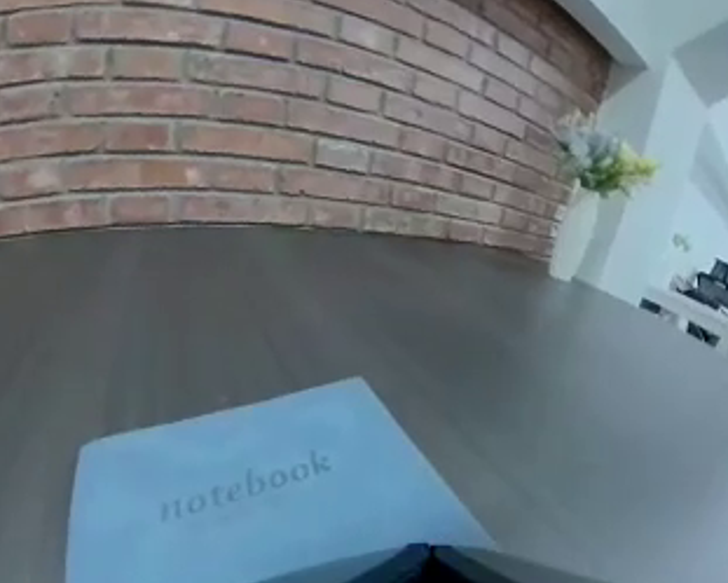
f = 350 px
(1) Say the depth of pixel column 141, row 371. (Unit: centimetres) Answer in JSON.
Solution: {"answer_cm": 21.5}
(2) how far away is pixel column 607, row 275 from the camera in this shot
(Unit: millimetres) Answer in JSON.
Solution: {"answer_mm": 947}
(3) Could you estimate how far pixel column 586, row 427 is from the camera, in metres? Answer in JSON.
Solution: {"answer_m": 0.212}
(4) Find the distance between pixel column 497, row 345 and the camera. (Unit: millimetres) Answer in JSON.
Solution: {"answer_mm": 325}
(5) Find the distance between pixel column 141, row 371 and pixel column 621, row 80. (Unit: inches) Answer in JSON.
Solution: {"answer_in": 51.2}
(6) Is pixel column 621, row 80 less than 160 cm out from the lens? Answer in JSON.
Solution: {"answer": true}
